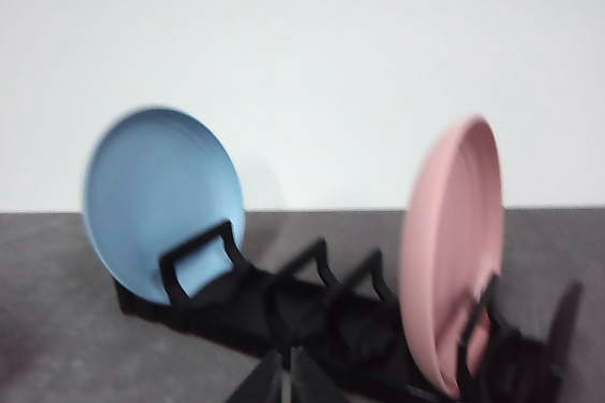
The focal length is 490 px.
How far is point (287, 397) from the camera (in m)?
0.375
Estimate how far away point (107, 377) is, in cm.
42.1
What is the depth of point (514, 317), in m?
0.468
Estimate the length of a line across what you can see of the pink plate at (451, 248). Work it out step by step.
True span ≈ 16.9 cm
Endpoints: (437, 386), (464, 121)
Span in the image = √((464 - 437)² + (386 - 121)²) = 266 px
